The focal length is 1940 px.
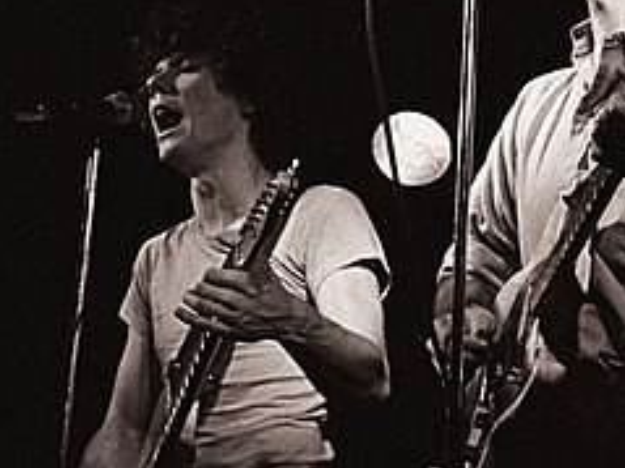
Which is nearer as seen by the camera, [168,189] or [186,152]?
[186,152]

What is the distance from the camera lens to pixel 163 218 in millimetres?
4489

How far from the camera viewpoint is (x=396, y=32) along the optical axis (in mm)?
4514

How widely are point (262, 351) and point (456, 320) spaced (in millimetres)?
824

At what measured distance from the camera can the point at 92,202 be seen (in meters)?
3.21

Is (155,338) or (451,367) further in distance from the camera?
(155,338)

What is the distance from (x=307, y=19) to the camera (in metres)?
4.48

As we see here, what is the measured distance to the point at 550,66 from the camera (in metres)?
4.30

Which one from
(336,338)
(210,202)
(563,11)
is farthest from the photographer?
(563,11)

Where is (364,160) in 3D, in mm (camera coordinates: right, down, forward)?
(121, -169, 4501)

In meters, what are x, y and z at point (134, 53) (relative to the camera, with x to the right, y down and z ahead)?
(-0.32, -0.32, 3.52)

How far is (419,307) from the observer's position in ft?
14.3

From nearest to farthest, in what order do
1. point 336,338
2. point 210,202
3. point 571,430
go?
point 571,430 < point 336,338 < point 210,202

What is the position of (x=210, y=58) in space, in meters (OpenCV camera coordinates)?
(-0.18, -0.31, 3.44)

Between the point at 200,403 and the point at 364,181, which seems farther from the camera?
the point at 364,181

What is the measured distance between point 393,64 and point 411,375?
75cm

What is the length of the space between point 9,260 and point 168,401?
1332mm

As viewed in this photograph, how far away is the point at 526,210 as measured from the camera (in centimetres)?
259

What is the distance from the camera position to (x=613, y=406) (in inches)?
87.7

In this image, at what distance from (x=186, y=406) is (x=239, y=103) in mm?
624

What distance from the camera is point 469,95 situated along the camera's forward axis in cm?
242

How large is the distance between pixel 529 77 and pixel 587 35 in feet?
5.20

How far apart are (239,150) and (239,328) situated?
0.68m
